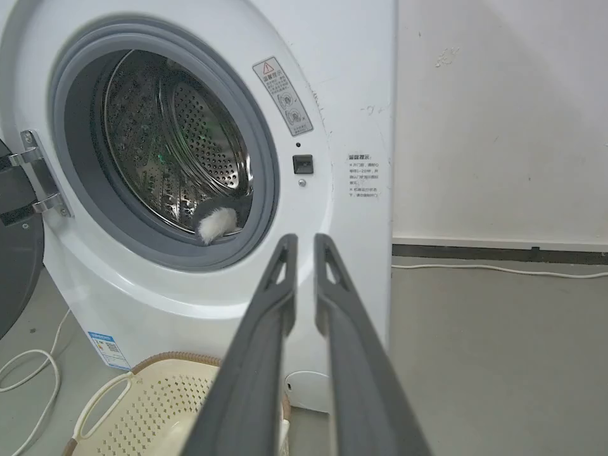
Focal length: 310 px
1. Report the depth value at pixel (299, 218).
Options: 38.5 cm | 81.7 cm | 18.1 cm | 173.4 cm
38.5 cm
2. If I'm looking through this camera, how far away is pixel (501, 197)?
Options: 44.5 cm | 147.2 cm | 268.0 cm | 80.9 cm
80.9 cm
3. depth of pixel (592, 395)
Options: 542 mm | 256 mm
542 mm
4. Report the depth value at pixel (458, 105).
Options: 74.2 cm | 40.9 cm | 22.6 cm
74.2 cm
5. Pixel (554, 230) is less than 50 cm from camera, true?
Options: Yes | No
No
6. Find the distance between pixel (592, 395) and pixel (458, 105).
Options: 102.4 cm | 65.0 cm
65.0 cm
